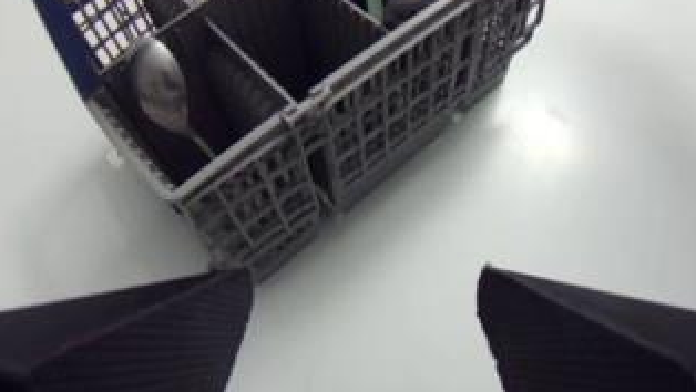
- So is the spot at x=462, y=390 further from the camera than 14 centimetres, would you say?
- yes
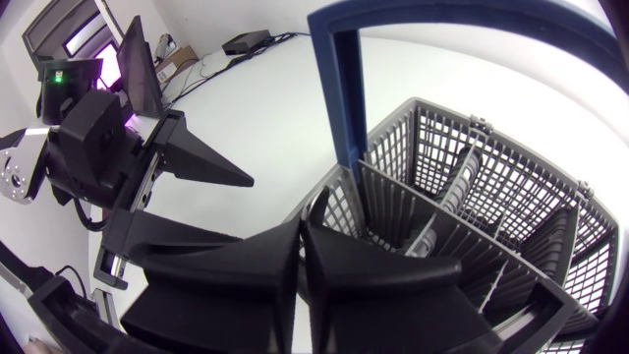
- So is the spot at x=223, y=179 further from the camera than 9 centimetres, would you say?
- yes
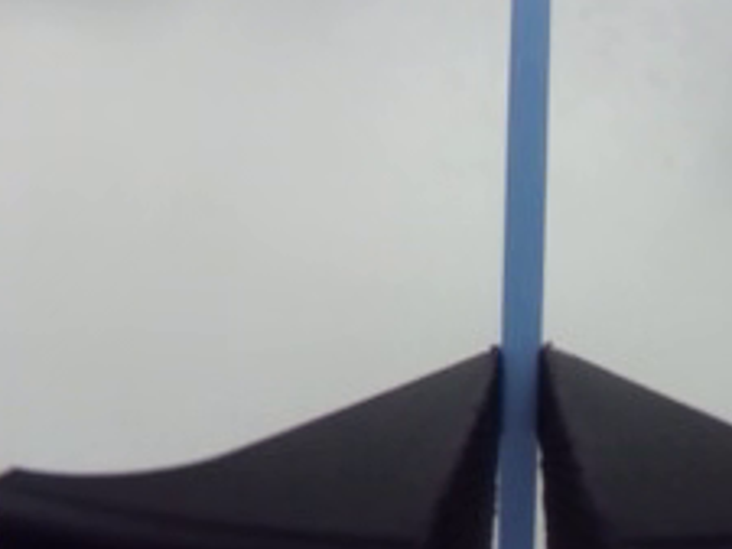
- So is the spot at x=574, y=177 further from the camera than 10 centimetres, would you say?
- yes
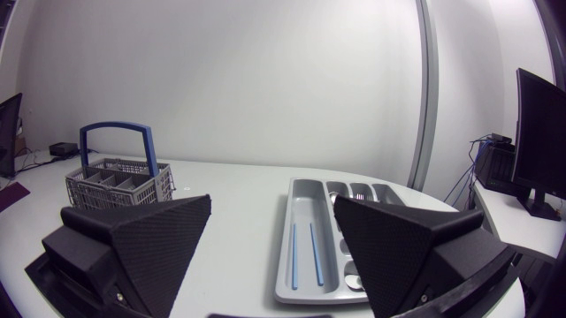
- So is the spot at x=374, y=88 further from the camera than 100 centimetres, would you say?
- no
